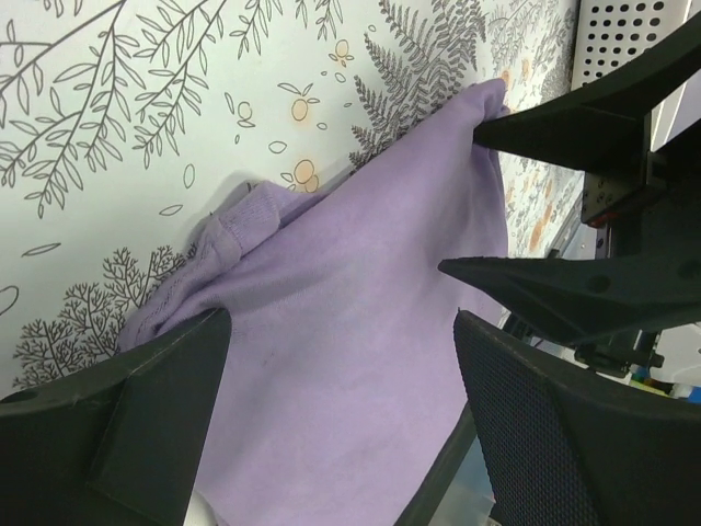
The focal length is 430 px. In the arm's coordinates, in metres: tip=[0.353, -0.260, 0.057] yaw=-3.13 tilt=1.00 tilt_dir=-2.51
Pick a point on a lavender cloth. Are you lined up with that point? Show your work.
Lavender cloth: pixel (342, 397)
Spot straight below the gripper: (282, 297)
Error right in the image ≈ 0.033 m
Error up in the image ≈ -0.065 m
Image right, in the arm's axes = (cos(yaw), sin(yaw)) = (cos(-3.13), sin(-3.13)) = (-1.000, -0.012)
Image up, in the arm's axes = (-sin(yaw), cos(yaw)) = (0.012, -1.000)
Move = error right × image right + error up × image up = 0.033 × (-1.000, -0.012) + (-0.065) × (0.012, -1.000) = (-0.034, 0.065) m
Goal = tip + move = (0.353, -0.260) + (-0.034, 0.065) = (0.319, -0.195) m
Distance to move = √((-0.034)² + 0.065²) = 0.073 m
Lined up (within 0.02 m)? 0.073 ≥ 0.02, so no
